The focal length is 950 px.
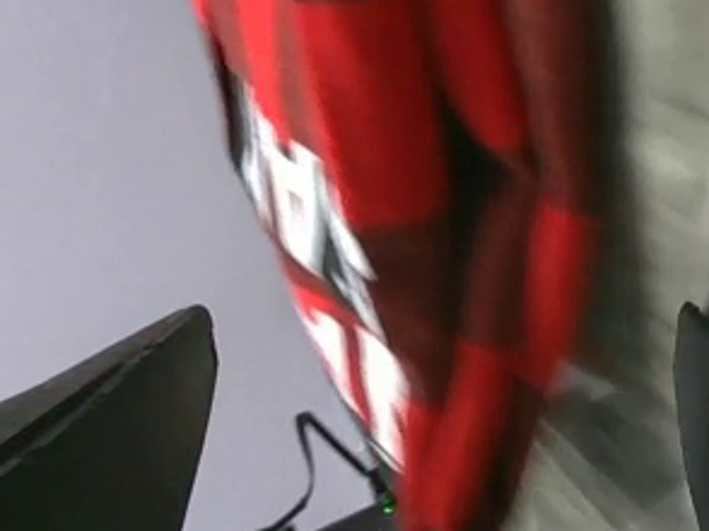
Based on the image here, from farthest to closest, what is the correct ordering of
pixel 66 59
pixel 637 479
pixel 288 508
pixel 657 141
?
pixel 288 508
pixel 66 59
pixel 637 479
pixel 657 141

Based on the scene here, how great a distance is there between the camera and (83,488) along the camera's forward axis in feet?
0.351

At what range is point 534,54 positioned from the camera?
0.137 meters

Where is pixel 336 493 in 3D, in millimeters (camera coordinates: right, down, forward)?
(-15, 212, 909)

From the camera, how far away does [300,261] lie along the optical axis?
0.236 m

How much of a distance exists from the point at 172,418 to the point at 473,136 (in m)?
0.064

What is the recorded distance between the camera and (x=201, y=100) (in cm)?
77.7

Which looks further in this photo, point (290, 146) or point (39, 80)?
point (39, 80)

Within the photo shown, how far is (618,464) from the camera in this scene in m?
0.204

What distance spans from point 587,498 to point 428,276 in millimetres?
100

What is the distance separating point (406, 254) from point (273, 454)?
742 mm

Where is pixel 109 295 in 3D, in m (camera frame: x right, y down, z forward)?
(-0.198, 0.024, 0.808)

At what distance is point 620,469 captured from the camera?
0.667 feet

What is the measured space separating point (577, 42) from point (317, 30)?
0.040 metres

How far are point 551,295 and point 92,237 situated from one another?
67.9cm

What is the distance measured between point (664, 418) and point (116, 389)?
3.97 inches

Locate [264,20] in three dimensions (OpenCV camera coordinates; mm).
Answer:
(-18, -49, 191)

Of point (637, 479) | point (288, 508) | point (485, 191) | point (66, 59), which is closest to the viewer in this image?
point (485, 191)

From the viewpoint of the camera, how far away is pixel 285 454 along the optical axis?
2.903ft

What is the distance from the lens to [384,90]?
5.87 inches

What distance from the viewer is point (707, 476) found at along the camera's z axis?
0.411 ft

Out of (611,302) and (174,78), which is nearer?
(611,302)

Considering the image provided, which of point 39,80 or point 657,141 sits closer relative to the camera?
point 657,141
